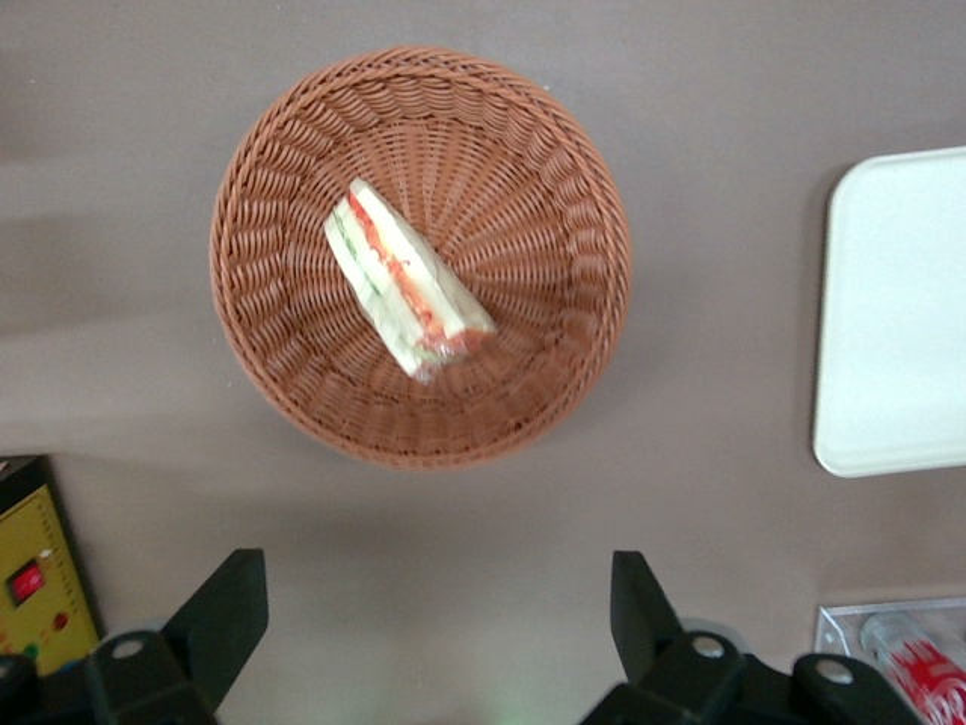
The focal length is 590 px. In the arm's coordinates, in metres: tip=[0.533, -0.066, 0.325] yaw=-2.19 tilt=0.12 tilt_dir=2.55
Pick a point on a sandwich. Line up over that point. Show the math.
Sandwich: pixel (406, 284)
Spot straight below the gripper: (467, 321)
Error right in the image ≈ -0.036 m
Error up in the image ≈ 0.045 m
Image right, in the arm's axes = (cos(yaw), sin(yaw)) = (cos(-2.19), sin(-2.19)) = (-0.580, -0.814)
Image up, in the arm's axes = (-sin(yaw), cos(yaw)) = (0.814, -0.580)
Move = error right × image right + error up × image up = -0.036 × (-0.580, -0.814) + 0.045 × (0.814, -0.580) = (0.058, 0.003) m
New position = tip + move = (0.533, -0.066) + (0.058, 0.003) = (0.591, -0.063) m
Distance to move = √(0.058² + 0.003²) = 0.058 m
Lined up before the move (within 0.02 m)? 0.058 ≥ 0.02, so no
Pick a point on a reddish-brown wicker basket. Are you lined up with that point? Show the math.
Reddish-brown wicker basket: pixel (272, 227)
Spot straight below the gripper: (467, 321)
Error right in the image ≈ -0.141 m
Error up in the image ≈ 0.077 m
Image right, in the arm's axes = (cos(yaw), sin(yaw)) = (cos(-2.19), sin(-2.19)) = (-0.580, -0.814)
Image up, in the arm's axes = (-sin(yaw), cos(yaw)) = (0.814, -0.580)
Move = error right × image right + error up × image up = -0.141 × (-0.580, -0.814) + 0.077 × (0.814, -0.580) = (0.144, 0.070) m
New position = tip + move = (0.533, -0.066) + (0.144, 0.070) = (0.677, 0.004) m
Distance to move = √(0.144² + 0.070²) = 0.160 m
Lined up (within 0.02 m)? 0.160 ≥ 0.02, so no
